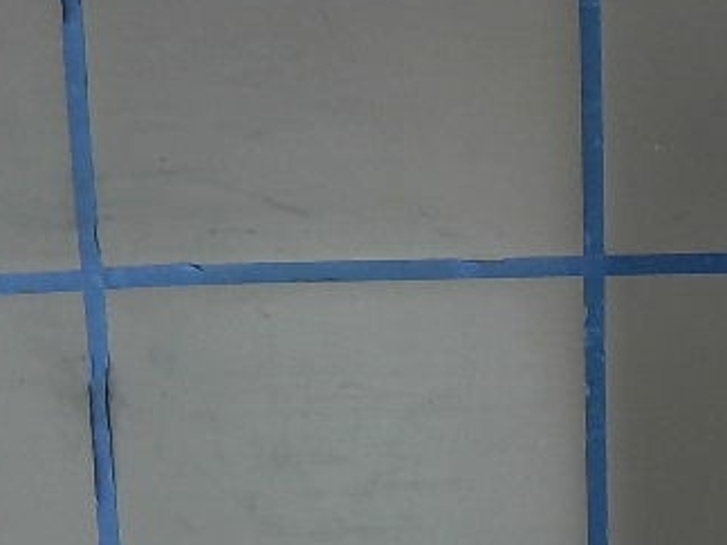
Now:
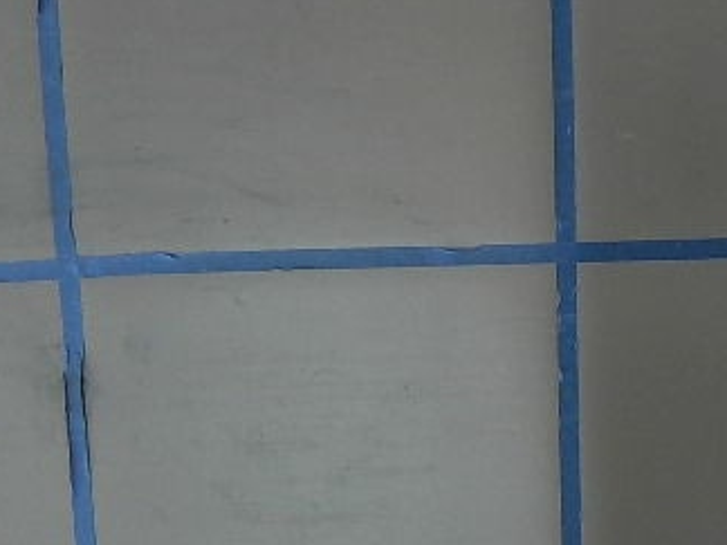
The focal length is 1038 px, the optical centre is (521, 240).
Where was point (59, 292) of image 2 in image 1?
[84, 303]
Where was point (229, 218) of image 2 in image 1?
[254, 230]
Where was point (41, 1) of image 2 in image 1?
[66, 11]
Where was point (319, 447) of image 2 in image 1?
[344, 460]
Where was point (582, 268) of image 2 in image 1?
[610, 281]
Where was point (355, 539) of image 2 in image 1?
out of view
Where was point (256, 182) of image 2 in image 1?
[281, 194]
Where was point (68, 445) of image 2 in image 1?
[93, 456]
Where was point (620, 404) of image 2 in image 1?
[648, 419]
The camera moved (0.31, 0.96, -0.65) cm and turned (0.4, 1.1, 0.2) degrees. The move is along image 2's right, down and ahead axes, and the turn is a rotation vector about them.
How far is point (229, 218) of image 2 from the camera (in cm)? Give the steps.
In image 1: (254, 230)
Lens distortion: small
Corrected for the turn = (254, 230) rotated by (-0.4, -1.1, -0.2) degrees = (233, 238)
Shift in y = 238 - 218 = 20 px
Pixels from centre = 238 - 240 = -2 px
Depth = (focal length × move down - pixels from centre × move ahead) / shift = (1038 × 0.96 - (-2) × (-0.65)) / 20 = (996.48 - 1.3) / 20 = 995.18 / 20 = 49.8 cm
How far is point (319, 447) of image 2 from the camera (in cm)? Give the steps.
In image 1: (344, 460)
Lens distortion: small
Corrected for the turn = (344, 460) rotated by (-0.4, -1.1, -0.2) degrees = (324, 469)
Shift in y = 469 - 447 = 22 px
Pixels from centre = 469 - 240 = 229 px
Depth = (focal length × move down - pixels from centre × move ahead) / shift = (1038 × 0.96 - 229 × (-0.65)) / 22 = (996.48 - (-148.85)) / 22 = 1145.33 / 22 = 52.1 cm
